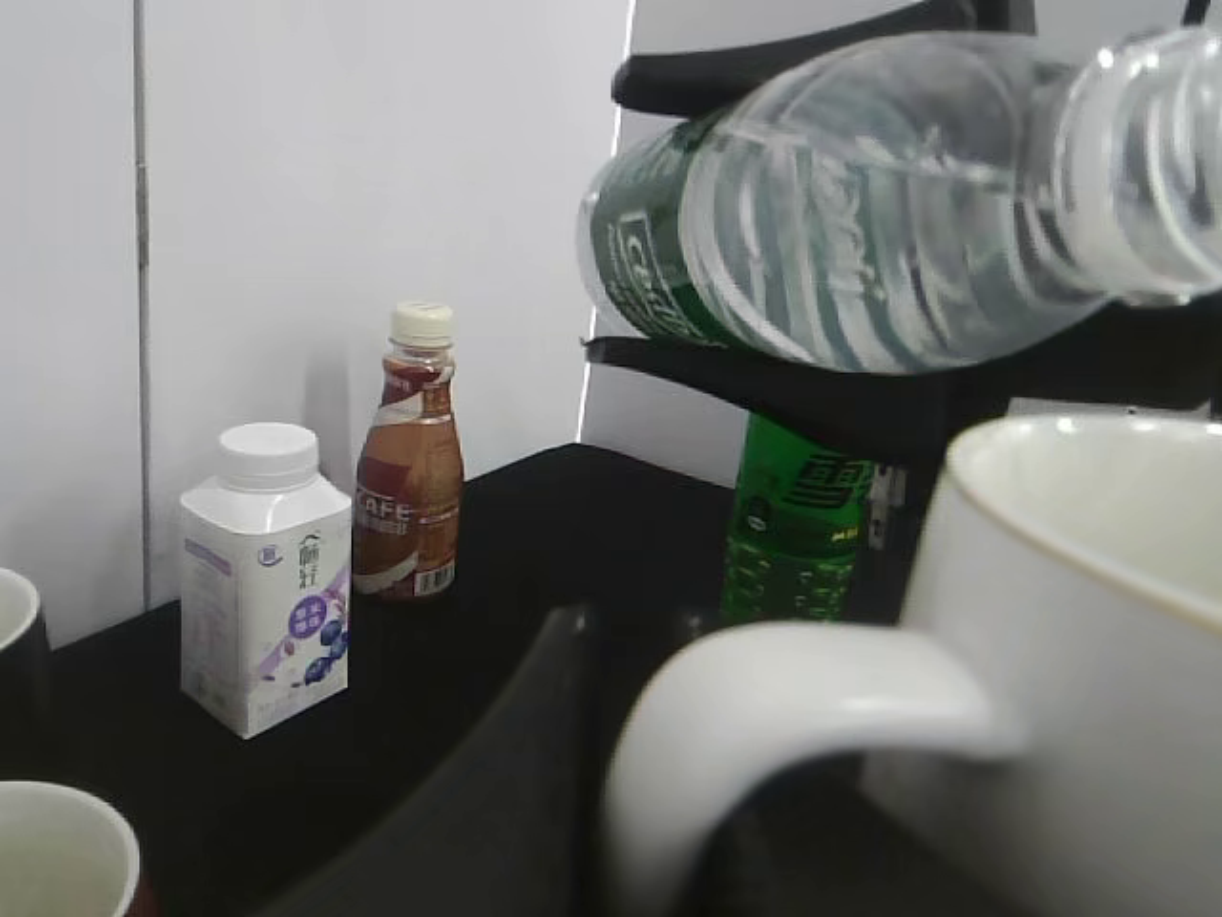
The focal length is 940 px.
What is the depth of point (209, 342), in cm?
48.2
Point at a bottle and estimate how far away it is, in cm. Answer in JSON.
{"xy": [409, 472], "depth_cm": 50.6}
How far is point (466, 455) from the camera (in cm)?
70.3
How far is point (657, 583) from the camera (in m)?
0.60
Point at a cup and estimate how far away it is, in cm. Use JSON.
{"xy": [69, 854], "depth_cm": 24.8}
